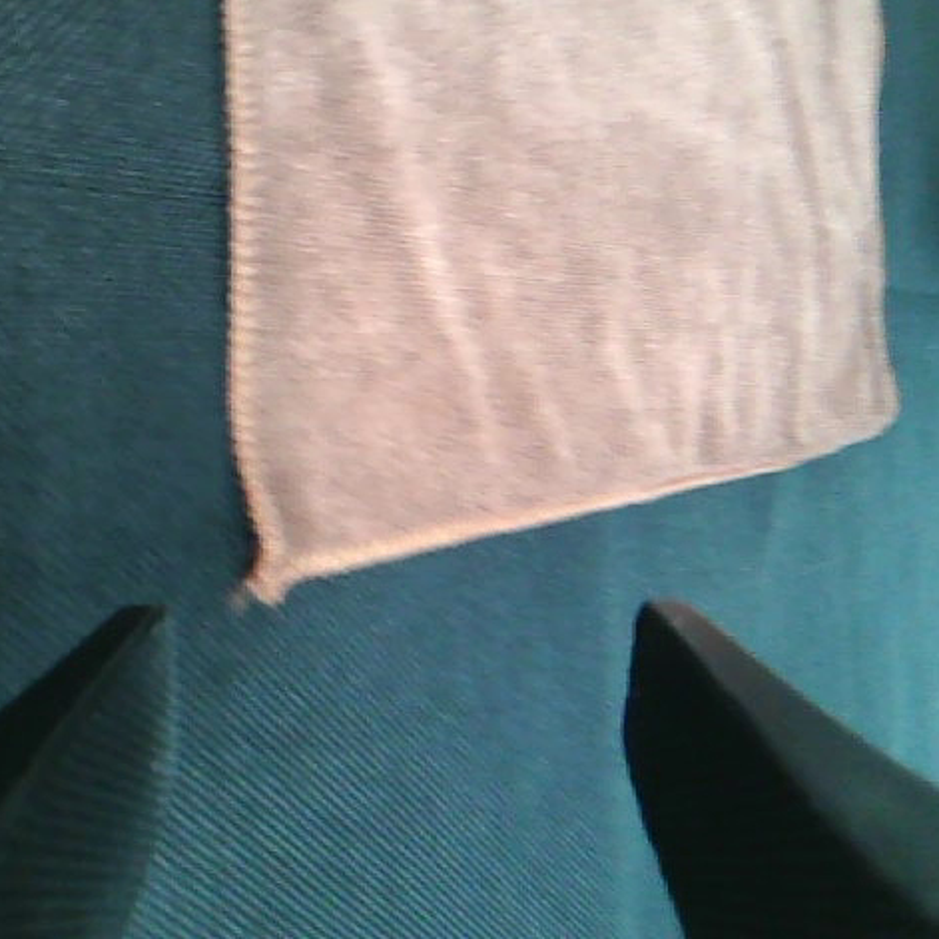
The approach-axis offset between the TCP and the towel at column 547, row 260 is 150mm.
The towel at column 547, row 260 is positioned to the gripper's right.
